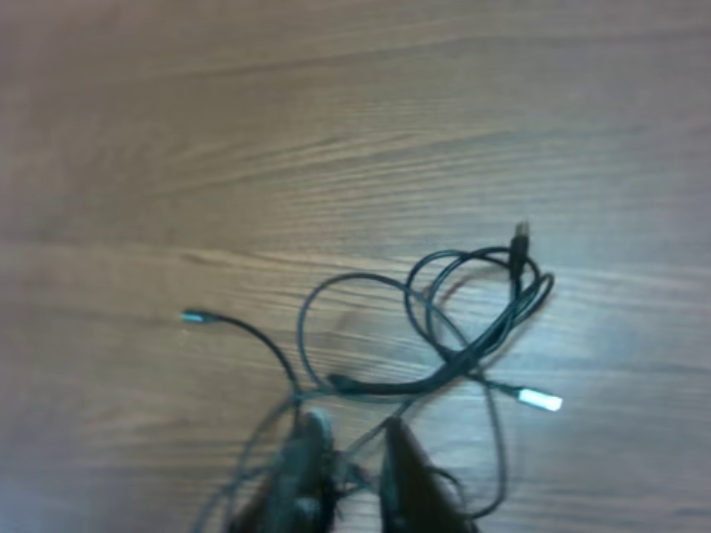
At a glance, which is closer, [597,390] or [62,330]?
[597,390]

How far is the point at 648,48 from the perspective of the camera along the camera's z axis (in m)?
0.40

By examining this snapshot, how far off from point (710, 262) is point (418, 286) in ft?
0.72

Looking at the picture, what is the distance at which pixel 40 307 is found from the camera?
0.54 meters

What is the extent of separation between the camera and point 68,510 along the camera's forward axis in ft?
1.52

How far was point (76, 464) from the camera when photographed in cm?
47.3

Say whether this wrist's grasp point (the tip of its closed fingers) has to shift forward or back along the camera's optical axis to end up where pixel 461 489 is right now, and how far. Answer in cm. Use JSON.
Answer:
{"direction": "forward", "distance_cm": 26.7}

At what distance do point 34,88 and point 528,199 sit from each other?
64.2 cm

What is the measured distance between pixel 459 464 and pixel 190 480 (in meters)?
0.24

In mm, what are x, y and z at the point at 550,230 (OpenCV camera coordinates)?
(159, -30, 387)

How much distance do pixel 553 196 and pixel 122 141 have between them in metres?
0.47

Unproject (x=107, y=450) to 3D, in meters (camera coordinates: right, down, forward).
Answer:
(-0.239, 0.178, 0.465)

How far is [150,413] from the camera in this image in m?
0.46

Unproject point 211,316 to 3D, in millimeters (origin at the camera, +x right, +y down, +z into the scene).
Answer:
(-139, 48, 465)

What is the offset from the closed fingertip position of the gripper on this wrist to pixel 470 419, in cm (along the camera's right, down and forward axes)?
(8.8, 8.5, 27.7)

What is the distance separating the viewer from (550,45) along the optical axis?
1.402 ft

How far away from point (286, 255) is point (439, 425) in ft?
0.67

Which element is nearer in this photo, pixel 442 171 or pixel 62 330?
pixel 442 171

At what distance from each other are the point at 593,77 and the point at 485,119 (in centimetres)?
9.6

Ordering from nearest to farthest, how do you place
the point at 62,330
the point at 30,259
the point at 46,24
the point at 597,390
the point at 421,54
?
the point at 597,390 → the point at 421,54 → the point at 62,330 → the point at 30,259 → the point at 46,24

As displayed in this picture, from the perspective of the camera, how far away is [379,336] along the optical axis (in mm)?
410

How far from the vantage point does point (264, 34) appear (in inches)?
21.06

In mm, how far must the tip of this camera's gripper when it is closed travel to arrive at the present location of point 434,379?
297

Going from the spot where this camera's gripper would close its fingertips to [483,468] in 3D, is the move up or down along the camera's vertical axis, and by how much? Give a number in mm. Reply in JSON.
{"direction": "down", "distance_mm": 118}

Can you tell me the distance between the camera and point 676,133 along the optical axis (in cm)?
37.6

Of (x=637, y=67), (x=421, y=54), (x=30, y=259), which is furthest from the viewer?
(x=30, y=259)

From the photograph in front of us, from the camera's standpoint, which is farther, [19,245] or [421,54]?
[19,245]
